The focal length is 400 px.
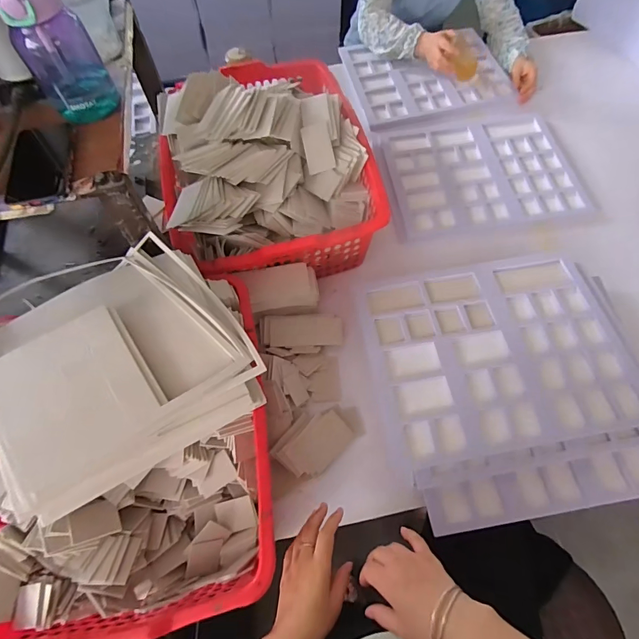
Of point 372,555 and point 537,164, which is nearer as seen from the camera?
point 372,555

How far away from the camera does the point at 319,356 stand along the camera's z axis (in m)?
0.76

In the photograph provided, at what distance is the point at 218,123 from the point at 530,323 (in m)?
0.65

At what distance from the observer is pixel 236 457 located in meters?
0.57

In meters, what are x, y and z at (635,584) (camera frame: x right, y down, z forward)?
(0.946, 0.793, 1.144)

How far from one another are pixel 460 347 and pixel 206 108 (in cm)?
63.7

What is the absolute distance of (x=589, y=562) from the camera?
45.71 inches

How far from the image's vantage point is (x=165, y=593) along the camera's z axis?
0.53 m

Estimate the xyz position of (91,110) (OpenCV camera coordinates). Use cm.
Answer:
(-32.4, -29.7, 59.5)

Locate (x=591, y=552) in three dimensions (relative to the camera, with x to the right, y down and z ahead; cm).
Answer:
(83.3, 71.4, 117.7)

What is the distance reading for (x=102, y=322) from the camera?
51.5 centimetres

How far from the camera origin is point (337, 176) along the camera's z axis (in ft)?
2.54

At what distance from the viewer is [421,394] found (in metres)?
0.65

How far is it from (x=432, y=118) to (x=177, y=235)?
0.74 metres

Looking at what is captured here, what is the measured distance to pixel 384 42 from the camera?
110.9 centimetres

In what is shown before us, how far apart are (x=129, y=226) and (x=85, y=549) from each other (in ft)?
1.40

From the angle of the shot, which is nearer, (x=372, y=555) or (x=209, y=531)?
(x=372, y=555)

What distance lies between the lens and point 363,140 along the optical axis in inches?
31.80

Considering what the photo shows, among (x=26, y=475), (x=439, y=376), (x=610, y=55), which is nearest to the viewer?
(x=26, y=475)

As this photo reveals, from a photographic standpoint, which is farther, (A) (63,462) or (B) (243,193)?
(B) (243,193)

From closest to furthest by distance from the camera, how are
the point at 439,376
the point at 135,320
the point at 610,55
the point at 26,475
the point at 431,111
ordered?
the point at 26,475 → the point at 135,320 → the point at 439,376 → the point at 431,111 → the point at 610,55

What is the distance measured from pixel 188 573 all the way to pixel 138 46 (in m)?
0.94

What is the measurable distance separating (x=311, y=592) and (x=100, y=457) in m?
0.28
